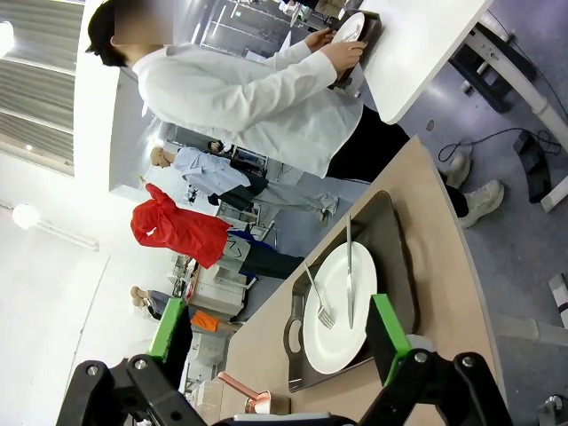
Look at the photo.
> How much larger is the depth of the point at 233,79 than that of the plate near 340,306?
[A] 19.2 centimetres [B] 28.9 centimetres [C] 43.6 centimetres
A
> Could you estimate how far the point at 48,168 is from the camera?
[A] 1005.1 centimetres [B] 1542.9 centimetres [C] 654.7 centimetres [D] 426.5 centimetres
D
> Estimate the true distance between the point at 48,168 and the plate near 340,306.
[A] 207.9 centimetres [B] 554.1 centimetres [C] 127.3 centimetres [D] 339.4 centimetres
B
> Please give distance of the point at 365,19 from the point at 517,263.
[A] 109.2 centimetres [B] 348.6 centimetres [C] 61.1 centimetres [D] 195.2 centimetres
A
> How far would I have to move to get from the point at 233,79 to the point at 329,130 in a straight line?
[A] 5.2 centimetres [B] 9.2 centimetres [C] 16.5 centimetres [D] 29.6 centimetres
D
